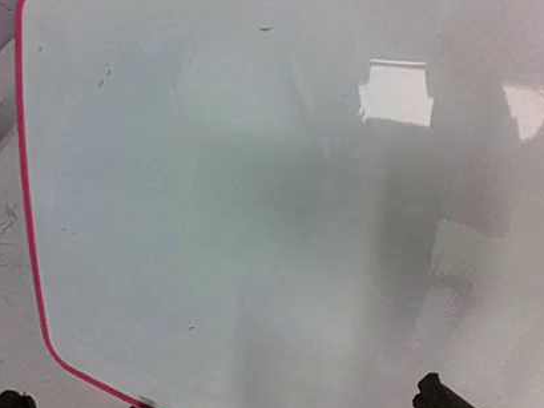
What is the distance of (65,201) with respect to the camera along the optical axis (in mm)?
253

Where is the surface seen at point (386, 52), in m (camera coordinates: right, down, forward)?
(0.045, -0.058, 0.167)

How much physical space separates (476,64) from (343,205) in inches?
3.14

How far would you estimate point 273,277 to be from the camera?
217mm

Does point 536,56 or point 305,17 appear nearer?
point 536,56

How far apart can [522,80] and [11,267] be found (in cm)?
45.6

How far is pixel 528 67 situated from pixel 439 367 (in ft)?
0.450

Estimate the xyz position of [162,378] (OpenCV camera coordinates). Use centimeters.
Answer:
(-6.7, 11.0, 26.9)

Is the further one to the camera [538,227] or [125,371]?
[125,371]

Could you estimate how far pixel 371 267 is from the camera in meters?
0.197

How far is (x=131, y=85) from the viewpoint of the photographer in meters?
0.211

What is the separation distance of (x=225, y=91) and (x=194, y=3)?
0.042 m

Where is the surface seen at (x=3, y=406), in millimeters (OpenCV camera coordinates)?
(-57, 45, 81)

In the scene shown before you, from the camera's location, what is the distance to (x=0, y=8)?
0.734 metres

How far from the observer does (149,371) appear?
0.272 m

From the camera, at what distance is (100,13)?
0.205m

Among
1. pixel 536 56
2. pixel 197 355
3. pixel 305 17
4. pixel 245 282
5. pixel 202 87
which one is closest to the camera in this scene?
pixel 536 56

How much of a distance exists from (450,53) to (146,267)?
7.27 inches

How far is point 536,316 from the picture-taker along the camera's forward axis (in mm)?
175

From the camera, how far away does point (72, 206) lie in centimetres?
25.3

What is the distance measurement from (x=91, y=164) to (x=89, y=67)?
0.053 m

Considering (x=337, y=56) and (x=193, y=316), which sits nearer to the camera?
(x=337, y=56)

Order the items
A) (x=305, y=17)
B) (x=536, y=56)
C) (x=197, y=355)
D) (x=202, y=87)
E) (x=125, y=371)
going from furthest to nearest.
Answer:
(x=125, y=371) → (x=197, y=355) → (x=202, y=87) → (x=305, y=17) → (x=536, y=56)
